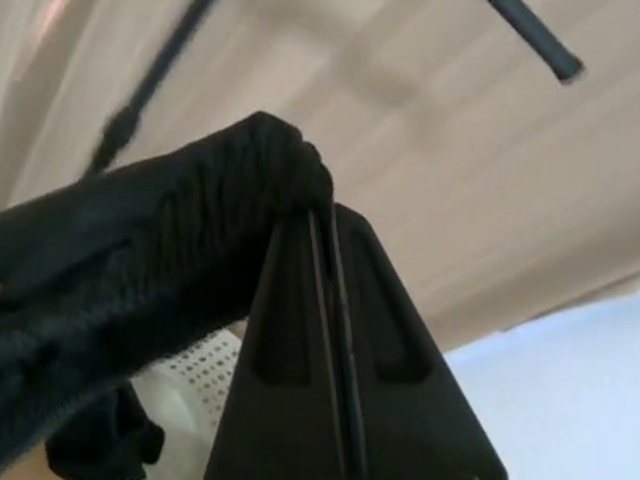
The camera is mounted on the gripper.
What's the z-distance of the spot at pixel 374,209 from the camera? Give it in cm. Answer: 102.7
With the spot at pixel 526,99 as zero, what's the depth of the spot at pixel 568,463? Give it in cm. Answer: 17.9
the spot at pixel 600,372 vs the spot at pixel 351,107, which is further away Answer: spot at pixel 600,372
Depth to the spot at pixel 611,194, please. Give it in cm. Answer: 89.3
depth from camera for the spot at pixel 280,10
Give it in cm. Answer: 78.3
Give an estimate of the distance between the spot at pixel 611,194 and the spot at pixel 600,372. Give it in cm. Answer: 35.0
